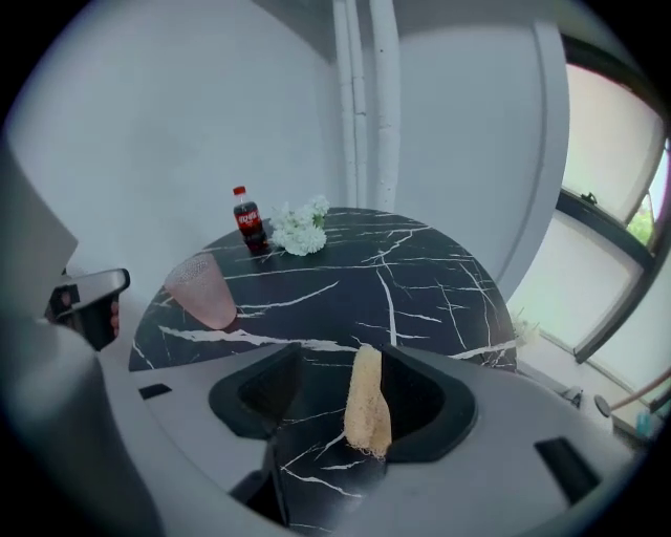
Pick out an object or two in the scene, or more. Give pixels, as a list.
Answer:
- loofah (367, 404)

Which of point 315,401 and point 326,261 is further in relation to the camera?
point 326,261

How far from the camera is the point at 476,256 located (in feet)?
2.000

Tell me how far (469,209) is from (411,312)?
0.640 m

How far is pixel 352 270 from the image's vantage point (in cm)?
29.6

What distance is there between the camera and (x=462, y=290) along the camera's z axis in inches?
9.04

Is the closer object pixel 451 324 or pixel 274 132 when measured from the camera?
pixel 451 324

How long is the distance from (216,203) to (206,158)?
203mm

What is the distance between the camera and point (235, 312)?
223 millimetres

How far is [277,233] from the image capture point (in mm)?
354

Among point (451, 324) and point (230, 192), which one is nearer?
point (451, 324)

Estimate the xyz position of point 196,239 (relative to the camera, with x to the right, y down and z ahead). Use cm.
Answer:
(-64.1, -12.9, 57.7)

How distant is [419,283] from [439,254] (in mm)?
124

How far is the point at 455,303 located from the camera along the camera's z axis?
21.0cm

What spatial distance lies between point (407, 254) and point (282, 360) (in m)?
0.318

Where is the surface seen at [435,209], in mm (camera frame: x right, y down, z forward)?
(442, -264, 621)

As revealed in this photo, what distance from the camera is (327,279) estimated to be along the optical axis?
0.281 metres

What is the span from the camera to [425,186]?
0.588 metres
